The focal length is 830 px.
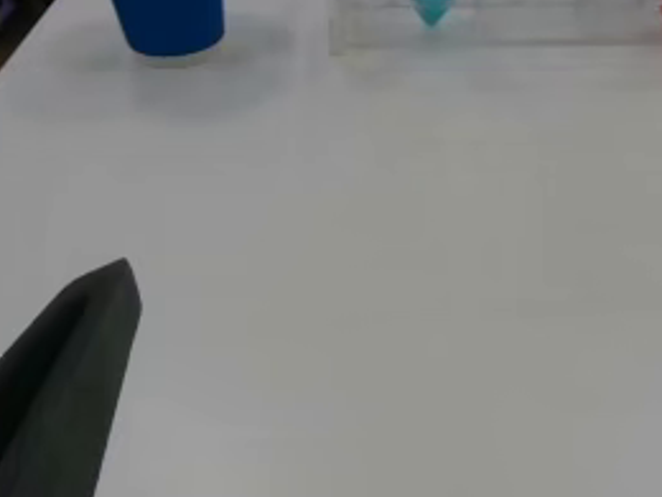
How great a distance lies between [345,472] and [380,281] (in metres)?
0.097

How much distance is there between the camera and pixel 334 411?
0.285 metres

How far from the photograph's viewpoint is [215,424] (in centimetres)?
28.5

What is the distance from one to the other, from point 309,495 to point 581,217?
0.186 meters

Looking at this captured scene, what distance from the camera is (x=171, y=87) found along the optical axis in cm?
48.2

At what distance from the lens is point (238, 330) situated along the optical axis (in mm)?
321

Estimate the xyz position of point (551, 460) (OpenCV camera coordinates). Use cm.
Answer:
(7.3, 7.0, 26.2)

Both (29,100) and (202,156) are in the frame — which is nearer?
(202,156)

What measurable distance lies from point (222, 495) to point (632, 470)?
0.133m

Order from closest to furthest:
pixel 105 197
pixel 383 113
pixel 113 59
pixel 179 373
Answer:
pixel 179 373 → pixel 105 197 → pixel 383 113 → pixel 113 59

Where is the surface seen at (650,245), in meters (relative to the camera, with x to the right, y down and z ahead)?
(0.139, -0.001, 0.348)

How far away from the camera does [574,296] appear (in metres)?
0.325

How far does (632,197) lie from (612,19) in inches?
6.86

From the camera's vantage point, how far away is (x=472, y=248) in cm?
35.3

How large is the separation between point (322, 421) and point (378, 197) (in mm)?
136

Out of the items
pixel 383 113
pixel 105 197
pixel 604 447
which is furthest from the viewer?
pixel 383 113

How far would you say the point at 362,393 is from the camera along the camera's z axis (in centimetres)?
29.1

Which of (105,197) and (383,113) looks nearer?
(105,197)

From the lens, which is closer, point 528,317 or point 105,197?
point 528,317

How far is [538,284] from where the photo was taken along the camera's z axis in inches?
13.08

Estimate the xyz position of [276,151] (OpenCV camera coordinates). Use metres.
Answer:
(-0.026, -0.048, 0.422)

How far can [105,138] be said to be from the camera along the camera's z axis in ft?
1.450

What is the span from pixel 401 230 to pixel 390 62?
16.2cm
